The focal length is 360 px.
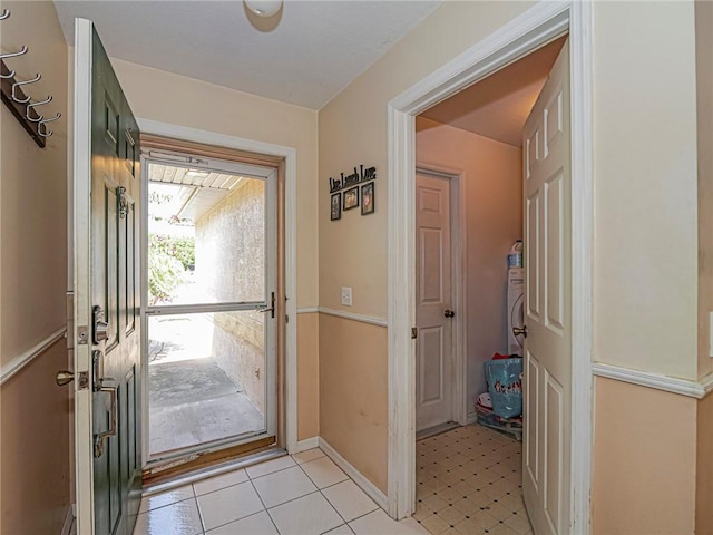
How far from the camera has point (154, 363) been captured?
237 cm

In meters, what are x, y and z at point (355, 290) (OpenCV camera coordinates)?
(0.00, 0.14, 2.23)

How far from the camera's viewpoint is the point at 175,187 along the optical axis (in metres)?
2.40

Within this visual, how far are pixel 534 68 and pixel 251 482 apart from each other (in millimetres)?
2959

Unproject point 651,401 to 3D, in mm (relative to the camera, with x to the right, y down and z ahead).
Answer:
(787, 359, 961)

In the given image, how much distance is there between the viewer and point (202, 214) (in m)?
2.53

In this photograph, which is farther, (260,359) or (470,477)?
(260,359)

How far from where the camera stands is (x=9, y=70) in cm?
114

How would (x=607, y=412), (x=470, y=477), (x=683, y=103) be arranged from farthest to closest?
1. (x=470, y=477)
2. (x=607, y=412)
3. (x=683, y=103)

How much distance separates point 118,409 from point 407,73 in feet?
6.65

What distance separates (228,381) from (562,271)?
235 centimetres

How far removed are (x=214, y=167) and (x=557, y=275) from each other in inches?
85.2

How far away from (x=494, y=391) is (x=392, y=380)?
4.56 ft

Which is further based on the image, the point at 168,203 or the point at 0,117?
the point at 168,203

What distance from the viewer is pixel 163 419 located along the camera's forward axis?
2.42 meters

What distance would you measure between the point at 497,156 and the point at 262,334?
8.37 feet

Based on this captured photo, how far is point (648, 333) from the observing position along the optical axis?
3.18 feet

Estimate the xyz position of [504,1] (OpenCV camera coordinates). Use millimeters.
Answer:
(550, -990, 1342)

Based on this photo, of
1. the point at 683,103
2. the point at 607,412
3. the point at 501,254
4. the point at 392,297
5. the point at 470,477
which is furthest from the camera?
the point at 501,254

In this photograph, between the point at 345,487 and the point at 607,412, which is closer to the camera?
the point at 607,412

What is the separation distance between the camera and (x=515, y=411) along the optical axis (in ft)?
9.16

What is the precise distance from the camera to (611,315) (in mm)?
1054

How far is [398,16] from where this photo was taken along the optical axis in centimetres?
168
